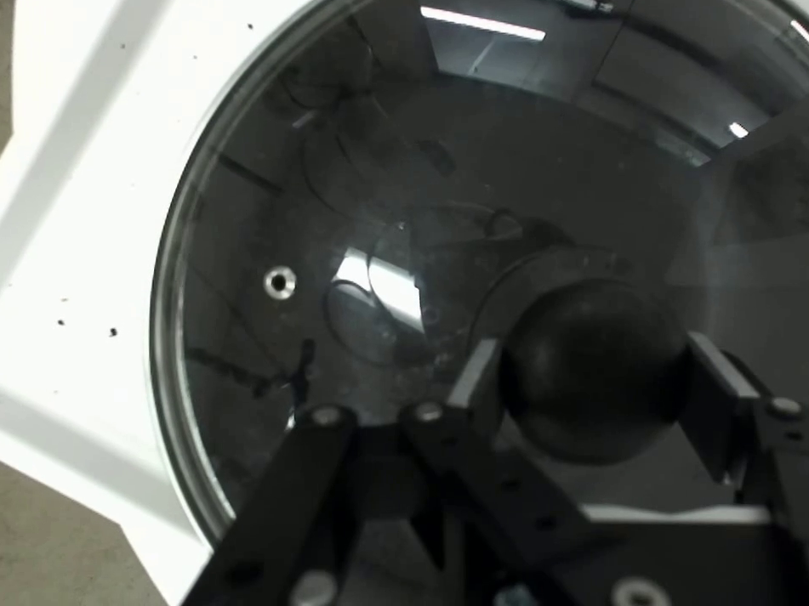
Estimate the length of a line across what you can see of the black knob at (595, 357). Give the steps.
True size ~ 4.8 cm
Endpoints: (595, 280), (595, 465)
Size in pixels = 465 - 280 = 185 px
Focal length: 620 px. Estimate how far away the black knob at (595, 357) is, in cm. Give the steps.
Depth = focal length * true size / size in pixels = 620 * 4.8 / 185 = 16.1 cm
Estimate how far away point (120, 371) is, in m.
0.310
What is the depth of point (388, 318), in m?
0.202
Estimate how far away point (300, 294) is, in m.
0.204
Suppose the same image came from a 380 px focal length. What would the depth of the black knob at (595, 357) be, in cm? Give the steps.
Depth = focal length * true size / size in pixels = 380 * 4.8 / 185 = 9.9 cm
